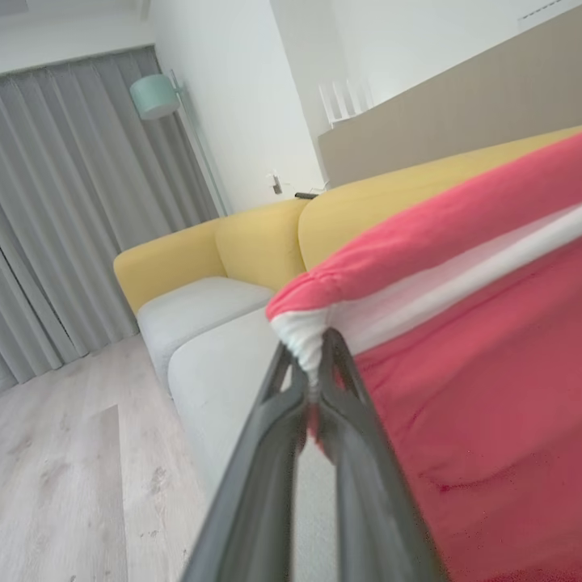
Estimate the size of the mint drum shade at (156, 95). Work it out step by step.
True span ≈ 28.8 cm
Edges: (134, 104), (175, 88)
Apparent span = √((175 - 134)² + (104 - 88)²) = 44 px
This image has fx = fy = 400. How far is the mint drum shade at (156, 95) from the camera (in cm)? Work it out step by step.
Distance = focal length × true span / apparent span = 400 × 28.8 / 44 = 261.8 cm
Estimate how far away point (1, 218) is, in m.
2.71
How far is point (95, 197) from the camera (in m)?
2.97
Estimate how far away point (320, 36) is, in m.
1.61
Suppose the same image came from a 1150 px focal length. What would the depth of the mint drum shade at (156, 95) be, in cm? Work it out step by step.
Distance = focal length × true span / apparent span = 1150 × 28.8 / 44 = 752.7 cm
